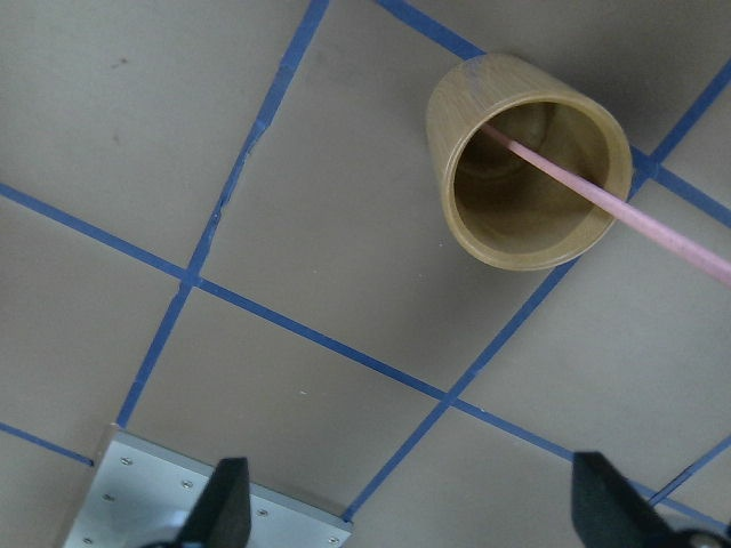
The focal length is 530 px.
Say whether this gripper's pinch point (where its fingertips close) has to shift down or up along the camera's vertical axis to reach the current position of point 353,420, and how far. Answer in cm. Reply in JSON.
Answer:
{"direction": "down", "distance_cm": 7.4}

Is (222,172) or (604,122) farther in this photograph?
(222,172)

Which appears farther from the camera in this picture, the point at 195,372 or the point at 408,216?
the point at 195,372

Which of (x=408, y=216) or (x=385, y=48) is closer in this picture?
(x=385, y=48)

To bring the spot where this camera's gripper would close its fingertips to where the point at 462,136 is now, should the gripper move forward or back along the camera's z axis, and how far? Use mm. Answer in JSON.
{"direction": "forward", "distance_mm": 63}

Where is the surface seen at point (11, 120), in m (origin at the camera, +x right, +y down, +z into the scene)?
(-0.240, -0.104, 0.357)

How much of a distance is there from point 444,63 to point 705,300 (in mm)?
266

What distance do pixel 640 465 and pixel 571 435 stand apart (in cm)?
7.7

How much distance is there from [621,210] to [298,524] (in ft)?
1.47

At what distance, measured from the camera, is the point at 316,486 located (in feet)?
1.71

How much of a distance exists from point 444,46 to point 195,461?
0.42 m

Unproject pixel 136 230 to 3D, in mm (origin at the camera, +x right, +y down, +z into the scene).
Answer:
(-171, -33, 393)

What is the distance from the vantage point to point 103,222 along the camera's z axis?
1.282 feet

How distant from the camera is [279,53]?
330 mm

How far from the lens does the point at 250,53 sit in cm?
33.0

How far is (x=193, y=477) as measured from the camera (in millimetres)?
504

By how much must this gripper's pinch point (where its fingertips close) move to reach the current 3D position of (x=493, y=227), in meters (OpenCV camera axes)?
(0.055, -0.082, 0.120)

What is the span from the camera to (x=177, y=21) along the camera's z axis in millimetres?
323

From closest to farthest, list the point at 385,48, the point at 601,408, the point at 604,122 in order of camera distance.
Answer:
the point at 604,122, the point at 385,48, the point at 601,408

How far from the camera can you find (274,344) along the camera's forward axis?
0.44 m

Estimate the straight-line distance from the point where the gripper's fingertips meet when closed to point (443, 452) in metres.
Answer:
0.35

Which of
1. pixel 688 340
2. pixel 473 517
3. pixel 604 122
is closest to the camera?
pixel 604 122

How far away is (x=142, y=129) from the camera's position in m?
0.36

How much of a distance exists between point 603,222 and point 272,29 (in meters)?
0.22

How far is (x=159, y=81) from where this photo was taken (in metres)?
0.34

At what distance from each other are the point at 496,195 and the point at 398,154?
7.5 centimetres

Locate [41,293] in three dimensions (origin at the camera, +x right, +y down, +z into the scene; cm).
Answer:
(-26.1, 1.6, 42.4)
